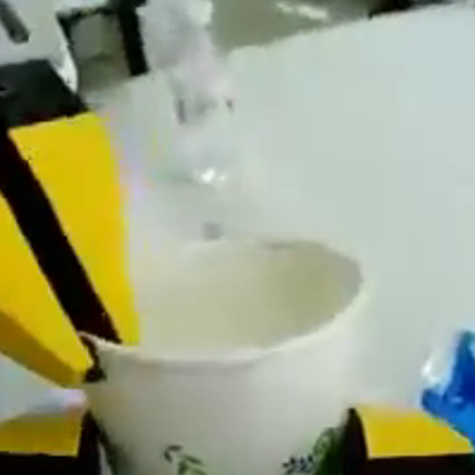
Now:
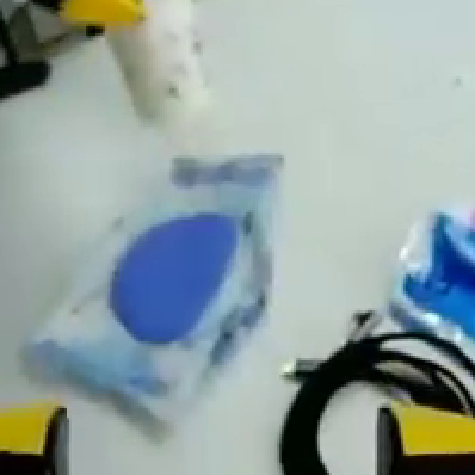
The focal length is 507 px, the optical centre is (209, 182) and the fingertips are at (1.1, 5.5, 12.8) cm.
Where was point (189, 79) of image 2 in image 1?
[224, 144]
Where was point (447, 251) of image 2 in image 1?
[468, 369]
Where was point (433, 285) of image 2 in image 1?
[450, 399]
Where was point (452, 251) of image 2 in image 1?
[472, 369]
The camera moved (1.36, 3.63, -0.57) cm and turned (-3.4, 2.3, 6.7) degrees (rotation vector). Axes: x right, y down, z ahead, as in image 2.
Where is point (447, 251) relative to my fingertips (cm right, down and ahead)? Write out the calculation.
Match in image 1: (468, 369)
Lens distortion: too large to triangulate
Depth ≈ 27.8 cm
Right of the camera ≈ 14.3 cm
Down from the camera ≈ 4.1 cm
Offset = (right, down, depth) − fingertips = (14.3, 4.1, 27.8) − (1.1, 5.5, 12.8) = (13.2, -1.4, 15.0) cm
Would closing now pinch that exact spot? no
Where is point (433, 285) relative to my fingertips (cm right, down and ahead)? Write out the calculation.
Match in image 1: (450, 399)
Lens distortion: too large to triangulate
Depth ≈ 27.8 cm
Right of the camera ≈ 13.4 cm
Down from the camera ≈ 6.1 cm
Offset = (right, down, depth) − fingertips = (13.4, 6.1, 27.8) − (1.1, 5.5, 12.8) = (12.3, 0.6, 15.0) cm
Would closing now pinch that exact spot? no
